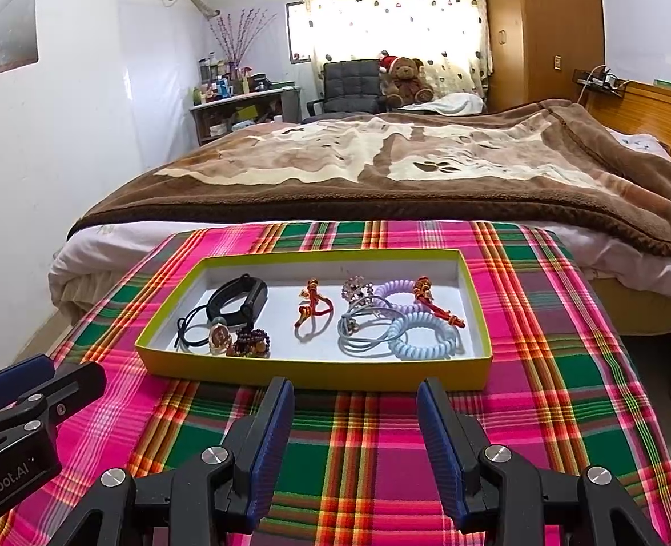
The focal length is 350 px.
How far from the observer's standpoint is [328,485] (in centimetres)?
18.1

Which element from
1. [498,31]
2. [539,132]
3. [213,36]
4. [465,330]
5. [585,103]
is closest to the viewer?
[465,330]

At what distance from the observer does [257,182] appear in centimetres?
87.4

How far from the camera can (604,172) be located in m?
0.807

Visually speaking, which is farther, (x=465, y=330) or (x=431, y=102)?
(x=431, y=102)

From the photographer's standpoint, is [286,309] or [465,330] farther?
[286,309]

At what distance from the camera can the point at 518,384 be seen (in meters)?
0.223

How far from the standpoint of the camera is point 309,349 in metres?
0.281

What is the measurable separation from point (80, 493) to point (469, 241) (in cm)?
46.7

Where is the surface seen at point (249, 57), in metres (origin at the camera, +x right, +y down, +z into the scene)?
(-0.710, -1.750, 2.405)

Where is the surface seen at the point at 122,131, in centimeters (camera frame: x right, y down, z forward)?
(-119.9, -81.5, 160.2)

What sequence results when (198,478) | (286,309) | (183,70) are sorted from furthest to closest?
(183,70), (286,309), (198,478)

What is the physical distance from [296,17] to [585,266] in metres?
2.715

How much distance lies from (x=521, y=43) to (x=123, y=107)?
226.9 cm

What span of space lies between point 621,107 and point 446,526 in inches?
77.52

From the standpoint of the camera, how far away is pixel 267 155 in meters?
1.112

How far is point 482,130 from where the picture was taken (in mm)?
1410

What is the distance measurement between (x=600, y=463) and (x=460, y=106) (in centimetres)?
241.3

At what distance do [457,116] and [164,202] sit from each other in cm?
162.5

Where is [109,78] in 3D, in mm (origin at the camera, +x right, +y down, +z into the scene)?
(-1240, -1084, 1411)

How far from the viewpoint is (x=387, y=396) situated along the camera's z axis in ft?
0.767

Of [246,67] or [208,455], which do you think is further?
[246,67]

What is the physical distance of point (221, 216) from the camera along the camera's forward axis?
2.174ft
